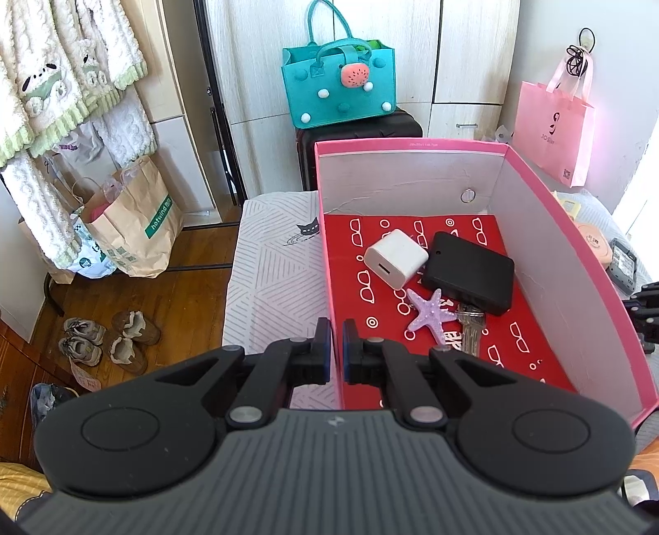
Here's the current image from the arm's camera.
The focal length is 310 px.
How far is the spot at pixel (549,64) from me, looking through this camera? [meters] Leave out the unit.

0.701

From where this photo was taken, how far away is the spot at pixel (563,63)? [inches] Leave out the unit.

23.4

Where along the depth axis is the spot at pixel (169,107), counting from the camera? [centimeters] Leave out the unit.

86.6

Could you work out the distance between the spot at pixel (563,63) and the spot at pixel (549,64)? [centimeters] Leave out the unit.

13.6

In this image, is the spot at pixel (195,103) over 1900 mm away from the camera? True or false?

false

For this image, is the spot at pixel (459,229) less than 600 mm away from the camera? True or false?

true

